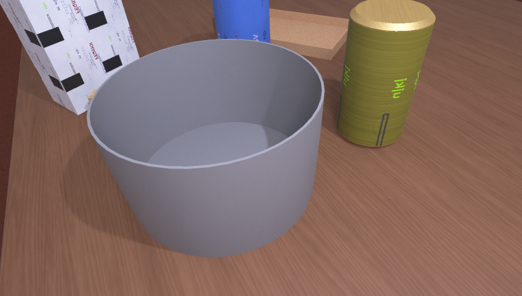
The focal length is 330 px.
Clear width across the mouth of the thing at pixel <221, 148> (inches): 6.5in
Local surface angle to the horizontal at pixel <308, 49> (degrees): 90 deg
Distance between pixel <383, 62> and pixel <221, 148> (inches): 6.6in
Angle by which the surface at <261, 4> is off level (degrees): 90 deg
